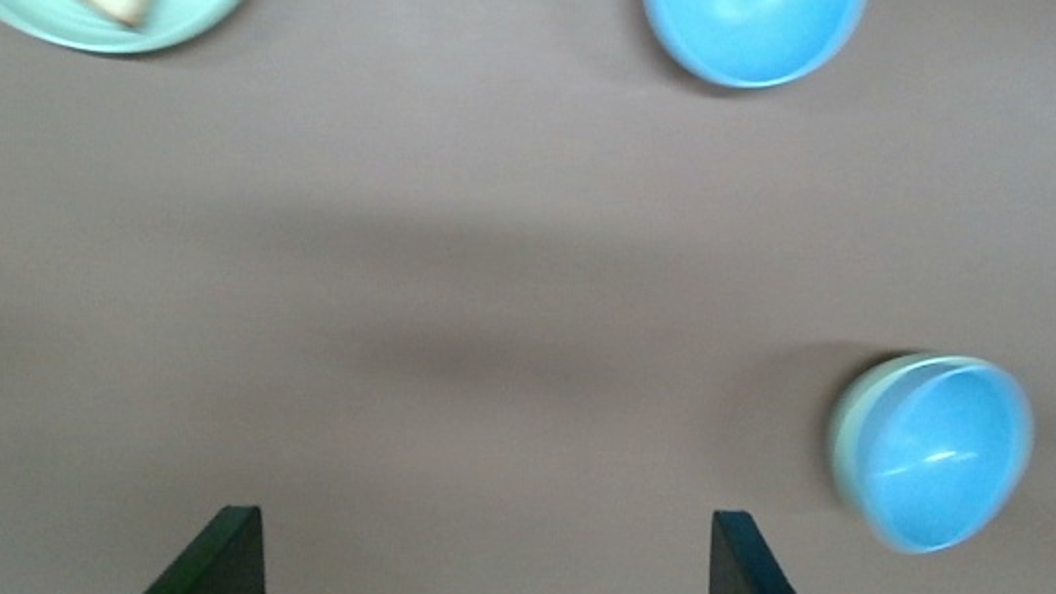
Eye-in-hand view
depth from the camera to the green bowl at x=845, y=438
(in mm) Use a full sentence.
Seen from the camera, the green bowl at x=845, y=438 lies at a depth of 530 millimetres.
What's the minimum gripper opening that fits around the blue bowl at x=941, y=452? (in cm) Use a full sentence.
The width across the blue bowl at x=941, y=452 works out to 13.8 centimetres.
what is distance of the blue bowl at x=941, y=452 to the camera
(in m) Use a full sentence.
The blue bowl at x=941, y=452 lies at roughly 0.567 metres from the camera.
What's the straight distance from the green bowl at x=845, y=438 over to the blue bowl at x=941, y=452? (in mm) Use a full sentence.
The blue bowl at x=941, y=452 lies at a distance from the green bowl at x=845, y=438 of about 98 millimetres.
